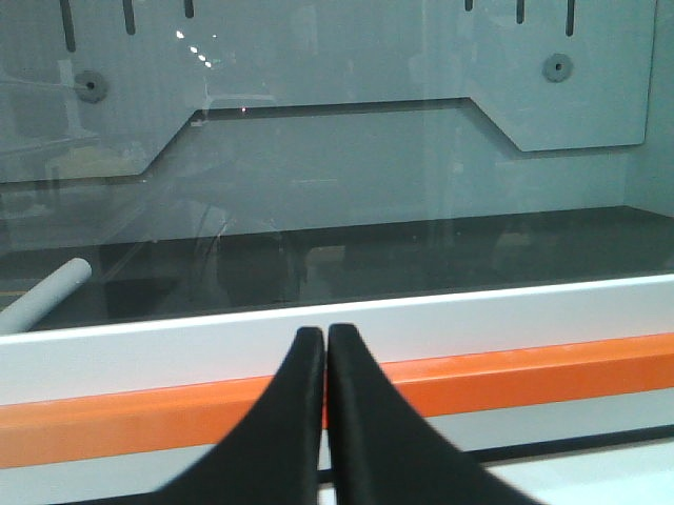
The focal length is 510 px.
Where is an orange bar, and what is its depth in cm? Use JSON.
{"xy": [548, 368], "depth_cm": 28.6}
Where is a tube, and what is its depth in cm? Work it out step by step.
Pixel: (47, 296)
Endpoints: (34, 286), (52, 309)
Span in the image = √((52 − 34)² + (309 − 286)²) = 29 px
Physical span ≈ 3.3 cm
Depth = focal length × physical span ÷ span in the image = 510 × 3.3 ÷ 29 = 58.0 cm
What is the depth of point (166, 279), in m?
0.759
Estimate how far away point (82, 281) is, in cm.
70.8
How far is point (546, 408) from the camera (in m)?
0.309
